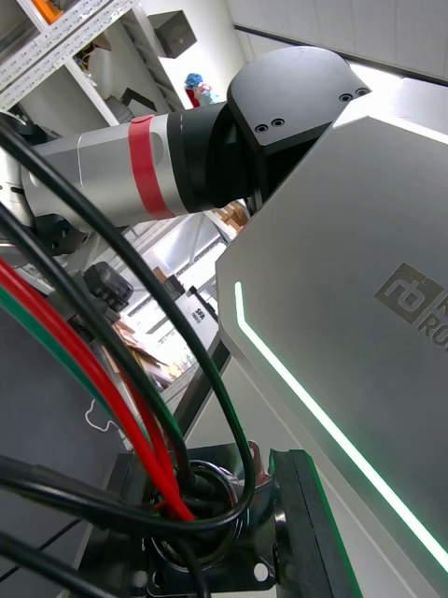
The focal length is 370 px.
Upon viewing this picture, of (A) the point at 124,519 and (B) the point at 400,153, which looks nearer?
(A) the point at 124,519

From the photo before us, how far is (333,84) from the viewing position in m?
0.244

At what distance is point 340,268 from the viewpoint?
147 millimetres

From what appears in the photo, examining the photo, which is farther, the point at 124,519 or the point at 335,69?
the point at 335,69

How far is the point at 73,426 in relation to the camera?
2.281 m

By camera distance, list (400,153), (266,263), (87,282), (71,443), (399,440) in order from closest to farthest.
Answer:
(399,440), (400,153), (266,263), (71,443), (87,282)

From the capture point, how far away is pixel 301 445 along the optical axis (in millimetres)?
149

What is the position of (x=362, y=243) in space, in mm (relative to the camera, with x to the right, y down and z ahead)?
(56, -21, 144)

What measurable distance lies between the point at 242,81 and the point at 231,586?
11.11 inches

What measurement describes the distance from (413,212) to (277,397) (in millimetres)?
89

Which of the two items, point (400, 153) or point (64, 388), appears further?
point (64, 388)

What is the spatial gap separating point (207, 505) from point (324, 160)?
0.470 feet

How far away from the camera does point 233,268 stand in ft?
0.606

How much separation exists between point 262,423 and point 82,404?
106.42 inches

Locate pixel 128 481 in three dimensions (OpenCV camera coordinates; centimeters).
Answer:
(-2.4, 4.8, 9.4)

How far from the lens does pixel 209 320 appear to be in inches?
137.60

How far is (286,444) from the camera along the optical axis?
15.8 centimetres

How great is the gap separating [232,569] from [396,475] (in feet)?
0.206

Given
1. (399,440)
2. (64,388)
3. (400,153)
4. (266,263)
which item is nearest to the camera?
(399,440)

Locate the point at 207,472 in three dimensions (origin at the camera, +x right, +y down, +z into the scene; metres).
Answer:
(-0.003, 0.045, 0.094)

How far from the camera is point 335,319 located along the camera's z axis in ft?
0.471

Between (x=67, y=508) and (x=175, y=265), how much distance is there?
3.613 m

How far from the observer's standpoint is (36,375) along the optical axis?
2275mm
